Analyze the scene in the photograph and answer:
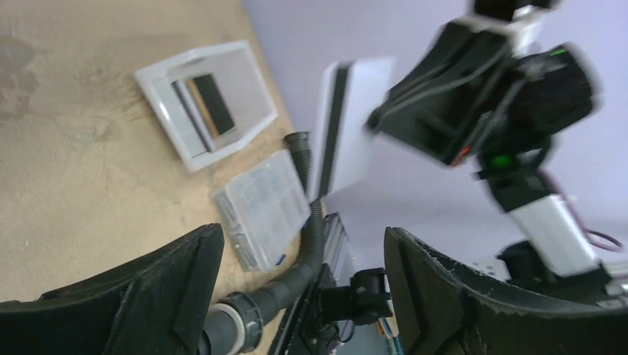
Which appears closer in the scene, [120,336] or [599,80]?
[120,336]

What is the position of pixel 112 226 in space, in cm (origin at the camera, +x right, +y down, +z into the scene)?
(-19.1, 4.3, 29.1)

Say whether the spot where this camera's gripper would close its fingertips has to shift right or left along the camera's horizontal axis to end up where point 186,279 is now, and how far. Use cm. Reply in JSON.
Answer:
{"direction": "left", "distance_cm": 3.6}

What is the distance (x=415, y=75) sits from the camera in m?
0.218

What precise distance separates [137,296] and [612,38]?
0.815m

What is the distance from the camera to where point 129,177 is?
0.320 meters

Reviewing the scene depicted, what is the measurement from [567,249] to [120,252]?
0.486 metres

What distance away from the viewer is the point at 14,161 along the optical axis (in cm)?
23.5

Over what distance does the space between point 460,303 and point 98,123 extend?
34.7cm

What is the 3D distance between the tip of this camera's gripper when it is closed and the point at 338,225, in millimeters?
741

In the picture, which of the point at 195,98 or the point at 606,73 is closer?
the point at 195,98

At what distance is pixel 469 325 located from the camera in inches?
2.63

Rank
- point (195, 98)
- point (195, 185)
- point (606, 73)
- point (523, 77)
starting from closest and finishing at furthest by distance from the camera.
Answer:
point (523, 77), point (195, 185), point (195, 98), point (606, 73)

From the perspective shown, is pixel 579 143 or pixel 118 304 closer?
pixel 118 304

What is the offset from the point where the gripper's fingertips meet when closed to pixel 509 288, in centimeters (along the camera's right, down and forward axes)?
(5.6, 0.3, -6.9)

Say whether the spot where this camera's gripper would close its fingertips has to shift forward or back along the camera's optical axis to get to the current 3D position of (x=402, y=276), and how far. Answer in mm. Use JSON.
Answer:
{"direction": "back", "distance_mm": 32}

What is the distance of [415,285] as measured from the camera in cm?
10.3

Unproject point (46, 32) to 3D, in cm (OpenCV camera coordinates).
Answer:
(-24.3, -13.1, 28.0)

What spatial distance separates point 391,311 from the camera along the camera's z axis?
1.878 feet

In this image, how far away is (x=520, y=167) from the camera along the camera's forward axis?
12.37 inches

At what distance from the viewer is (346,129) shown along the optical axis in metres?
0.188

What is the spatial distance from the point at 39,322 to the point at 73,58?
13.33 inches

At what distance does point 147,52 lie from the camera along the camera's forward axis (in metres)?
0.384

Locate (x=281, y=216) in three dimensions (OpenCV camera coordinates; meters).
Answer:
(-0.059, 0.057, 0.506)

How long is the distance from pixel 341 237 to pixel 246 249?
0.473 m

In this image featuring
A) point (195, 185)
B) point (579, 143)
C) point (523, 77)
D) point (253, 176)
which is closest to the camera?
point (523, 77)
